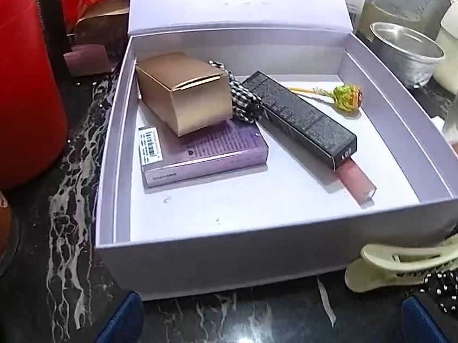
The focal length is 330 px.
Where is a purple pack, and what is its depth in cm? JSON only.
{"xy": [205, 154], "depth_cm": 22.5}
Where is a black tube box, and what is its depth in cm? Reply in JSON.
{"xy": [298, 116], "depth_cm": 24.6}
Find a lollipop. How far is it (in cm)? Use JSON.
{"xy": [346, 98], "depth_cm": 28.8}
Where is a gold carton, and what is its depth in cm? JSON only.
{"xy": [185, 92], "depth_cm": 20.5}
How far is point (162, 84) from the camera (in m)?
0.211
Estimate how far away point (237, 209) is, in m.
0.219
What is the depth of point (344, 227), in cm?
16.3
